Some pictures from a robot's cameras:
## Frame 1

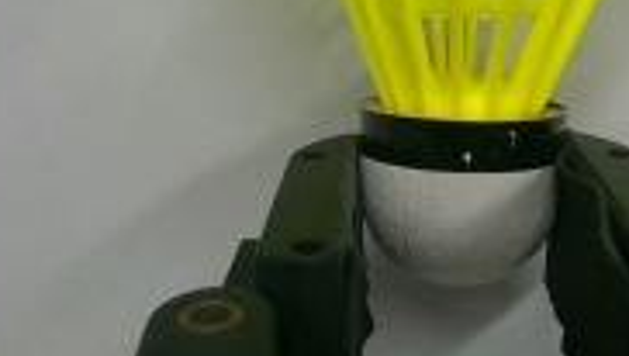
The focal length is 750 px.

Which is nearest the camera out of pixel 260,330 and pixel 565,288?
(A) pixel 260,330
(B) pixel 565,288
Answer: A
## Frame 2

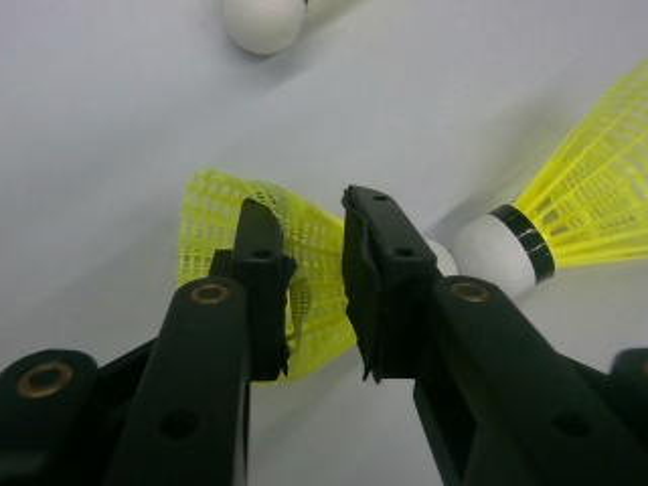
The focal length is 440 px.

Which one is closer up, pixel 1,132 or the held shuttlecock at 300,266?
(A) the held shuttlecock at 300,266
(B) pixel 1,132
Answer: A
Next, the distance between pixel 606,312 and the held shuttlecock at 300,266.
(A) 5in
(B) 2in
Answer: A
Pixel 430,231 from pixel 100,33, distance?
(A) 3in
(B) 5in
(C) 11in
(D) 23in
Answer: B
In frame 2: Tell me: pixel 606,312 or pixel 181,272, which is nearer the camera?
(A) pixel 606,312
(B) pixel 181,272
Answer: B
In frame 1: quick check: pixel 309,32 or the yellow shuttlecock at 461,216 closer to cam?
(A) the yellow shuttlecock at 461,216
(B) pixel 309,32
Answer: A
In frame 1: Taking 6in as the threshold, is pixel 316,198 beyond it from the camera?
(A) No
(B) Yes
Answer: A
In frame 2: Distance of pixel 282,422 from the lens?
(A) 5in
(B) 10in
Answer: A
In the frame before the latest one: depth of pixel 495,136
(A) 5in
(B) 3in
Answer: B
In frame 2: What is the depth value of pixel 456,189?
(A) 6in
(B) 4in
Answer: A
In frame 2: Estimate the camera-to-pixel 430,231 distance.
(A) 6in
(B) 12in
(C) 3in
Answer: A
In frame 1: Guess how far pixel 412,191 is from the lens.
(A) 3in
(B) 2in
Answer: A
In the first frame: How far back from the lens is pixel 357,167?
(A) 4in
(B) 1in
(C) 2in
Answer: A
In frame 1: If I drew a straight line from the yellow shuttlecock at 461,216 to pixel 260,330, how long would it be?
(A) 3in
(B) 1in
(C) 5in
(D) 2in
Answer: B
